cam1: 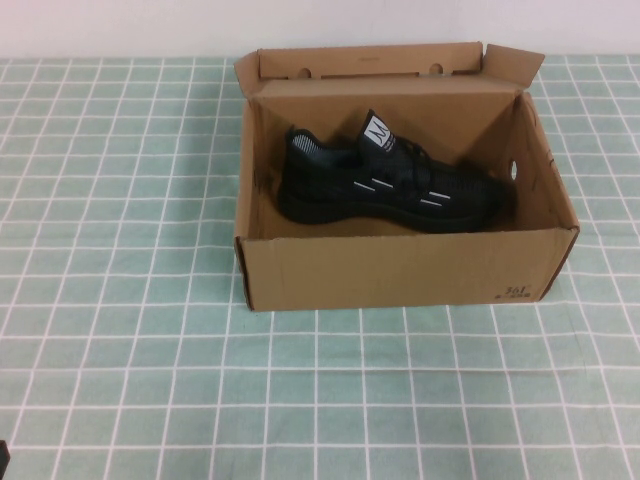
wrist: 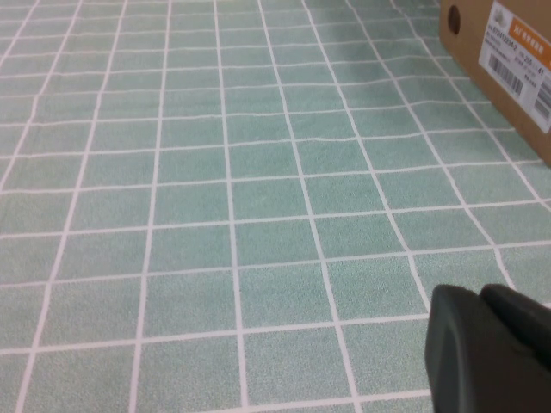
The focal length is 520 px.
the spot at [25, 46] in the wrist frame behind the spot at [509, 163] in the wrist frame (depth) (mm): 135
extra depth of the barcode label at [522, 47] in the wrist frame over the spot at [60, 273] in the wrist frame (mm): 79
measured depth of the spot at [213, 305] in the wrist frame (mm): 259
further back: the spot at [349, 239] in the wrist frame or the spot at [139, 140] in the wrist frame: spot at [139, 140] in the wrist frame
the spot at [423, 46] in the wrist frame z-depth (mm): 473
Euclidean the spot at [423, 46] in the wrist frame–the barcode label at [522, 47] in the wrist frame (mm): 128
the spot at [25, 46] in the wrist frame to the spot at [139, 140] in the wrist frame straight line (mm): 202
